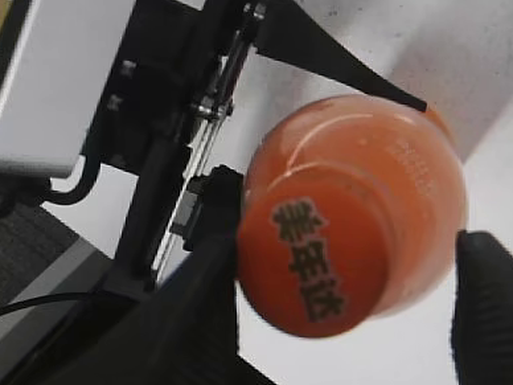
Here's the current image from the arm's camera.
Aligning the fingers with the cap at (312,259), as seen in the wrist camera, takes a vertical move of 0.6 centimetres up.
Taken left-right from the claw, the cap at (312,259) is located 0.7 centimetres to the left.
